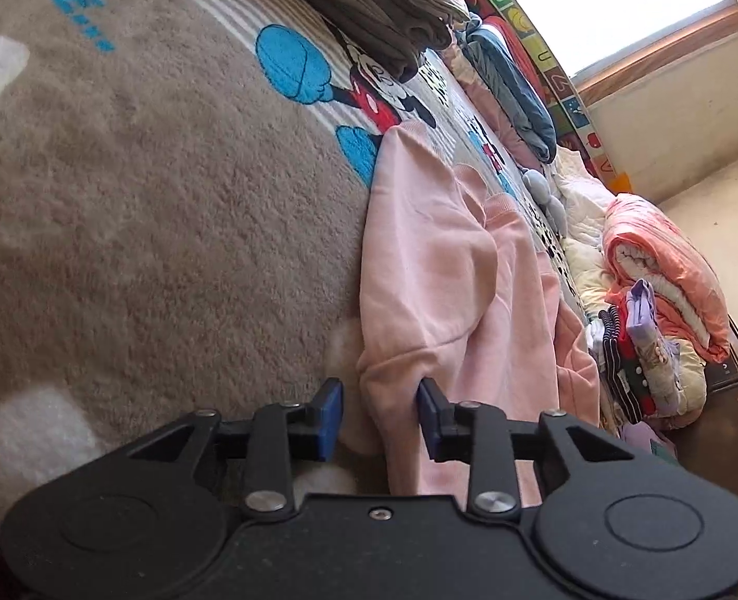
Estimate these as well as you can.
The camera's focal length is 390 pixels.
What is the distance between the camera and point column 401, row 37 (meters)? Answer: about 0.429 m
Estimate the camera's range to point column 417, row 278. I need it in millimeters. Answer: about 193 mm
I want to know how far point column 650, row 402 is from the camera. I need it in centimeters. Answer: about 58.4 cm
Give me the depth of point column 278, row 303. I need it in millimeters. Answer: about 152 mm
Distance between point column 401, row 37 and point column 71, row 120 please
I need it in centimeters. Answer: about 45.9 cm
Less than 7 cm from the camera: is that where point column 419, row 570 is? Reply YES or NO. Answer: YES
